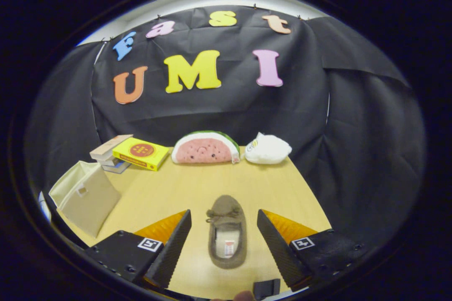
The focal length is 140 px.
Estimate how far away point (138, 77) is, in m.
0.65
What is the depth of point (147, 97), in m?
0.73
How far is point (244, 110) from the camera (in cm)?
78.4
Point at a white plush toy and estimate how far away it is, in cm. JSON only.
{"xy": [268, 149], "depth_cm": 52.4}
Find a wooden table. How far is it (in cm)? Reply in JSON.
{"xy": [191, 188], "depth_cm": 43.8}
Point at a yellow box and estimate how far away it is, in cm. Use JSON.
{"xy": [140, 153], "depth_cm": 54.8}
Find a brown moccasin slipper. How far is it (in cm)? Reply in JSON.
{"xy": [226, 232], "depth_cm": 25.1}
